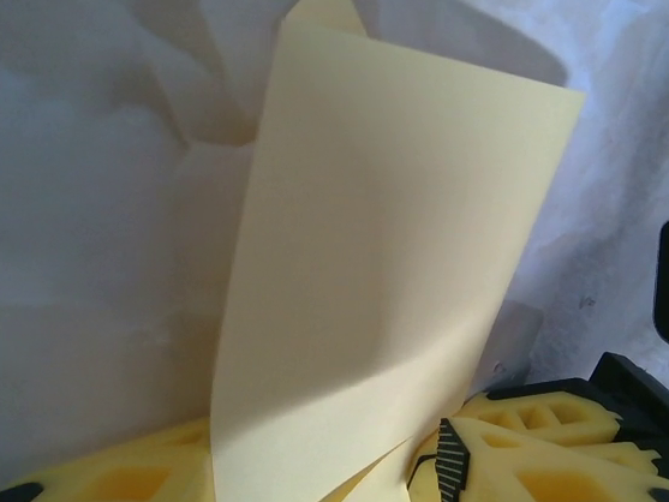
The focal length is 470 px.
1. How far from the camera would you say the surface at (x=455, y=106) is? Tell me briefly.
About 8.9 cm.
2. Please report the distance between the lens and the surface at (x=351, y=171). Answer in a sentence.
Its depth is about 8.0 cm.
3. Checking: how far is the surface at (x=659, y=216) from my camera right now? Answer in a sentence.
I'd say 19.3 cm.
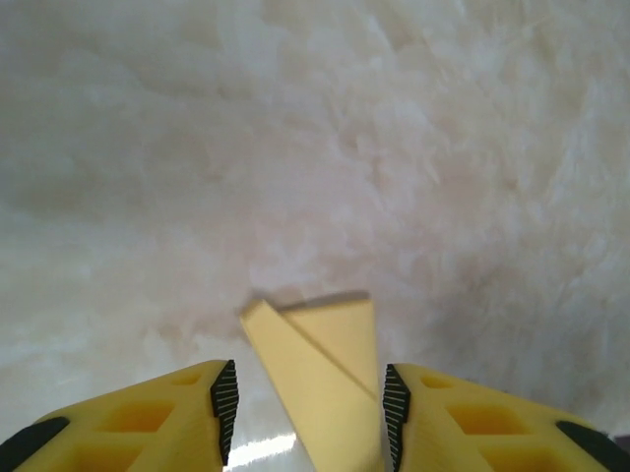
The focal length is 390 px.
4. How far from the camera would you say the surface at (x=305, y=240) is? Tell me briefly.
About 21.5 cm.
5. Please report the distance between the lens and the surface at (x=27, y=389). Answer in a sentence.
Its depth is about 15.4 cm.
6. Checking: how far is the surface at (x=506, y=212) from my camera right now? Answer in a sentence.
I'd say 29.8 cm.
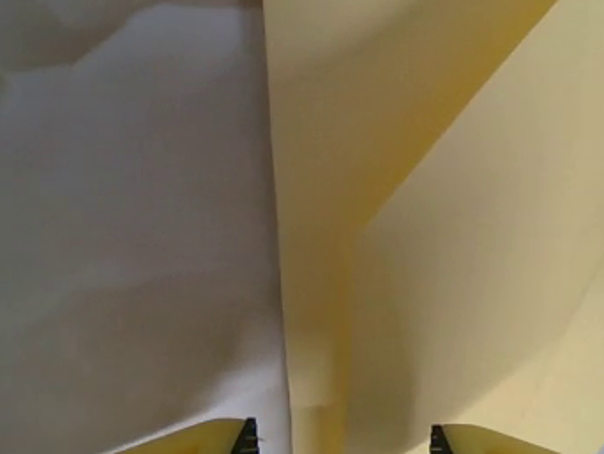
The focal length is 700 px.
7. How far from the camera would you say the surface at (x=253, y=371) is? Tell me briefly.
About 10.5 cm.
8. Please report the distance between the lens and the surface at (x=64, y=338). Answer in a sentence.
Its depth is about 9.3 cm.
9. Checking: how far is the surface at (x=133, y=347) from my camera right now? Answer in a sentence.
I'd say 9.7 cm.
